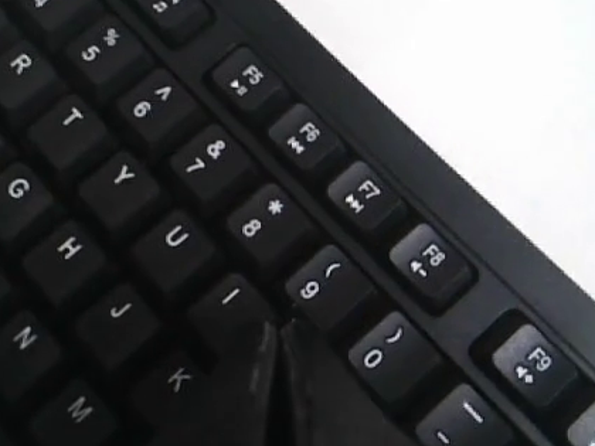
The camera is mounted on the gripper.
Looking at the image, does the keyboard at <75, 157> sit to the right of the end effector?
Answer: no
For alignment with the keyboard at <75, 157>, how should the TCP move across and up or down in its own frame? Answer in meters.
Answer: 0.045 meters to the left / 0.030 meters up
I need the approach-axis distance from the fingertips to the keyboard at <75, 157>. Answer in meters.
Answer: 0.053 meters
